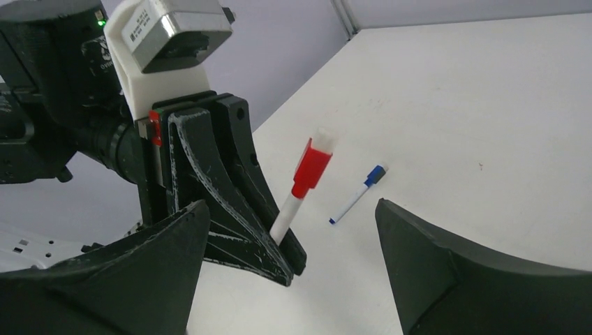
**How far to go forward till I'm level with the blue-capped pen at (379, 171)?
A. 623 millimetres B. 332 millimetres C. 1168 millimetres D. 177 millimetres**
D

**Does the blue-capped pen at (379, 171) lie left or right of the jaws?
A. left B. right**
B

